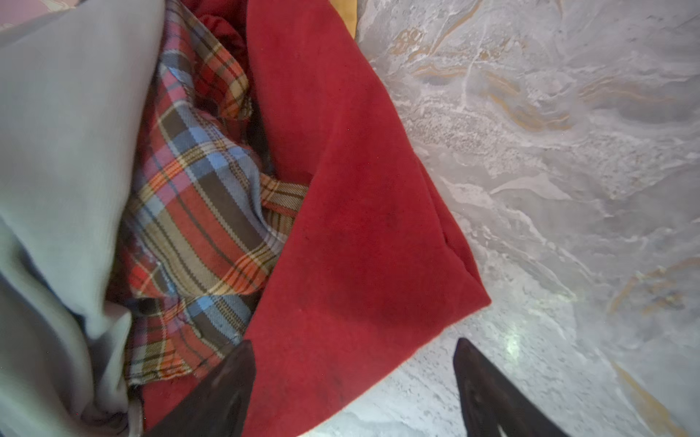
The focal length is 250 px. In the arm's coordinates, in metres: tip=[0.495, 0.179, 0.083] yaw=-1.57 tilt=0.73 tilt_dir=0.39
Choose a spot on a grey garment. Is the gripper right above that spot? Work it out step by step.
Grey garment: at (78, 59)
Going straight down, the gripper lands at: (372, 328)
Error right in the image ≈ -0.106 m
Error up in the image ≈ 0.112 m
Image right, in the arm's axes = (cos(yaw), sin(yaw)) = (cos(-1.57), sin(-1.57)) = (0.001, -1.000)
Image up, in the arm's axes = (-sin(yaw), cos(yaw)) = (1.000, 0.001)
Move = error right × image right + error up × image up = -0.106 × (0.001, -1.000) + 0.112 × (1.000, 0.001) = (0.112, 0.106) m
Target = tip + move = (0.495, 0.179) + (0.112, 0.106) = (0.607, 0.285) m
Distance to move = √(0.112² + 0.106²) = 0.154 m
Lined up (within 0.02 m)? 0.154 ≥ 0.02, so no
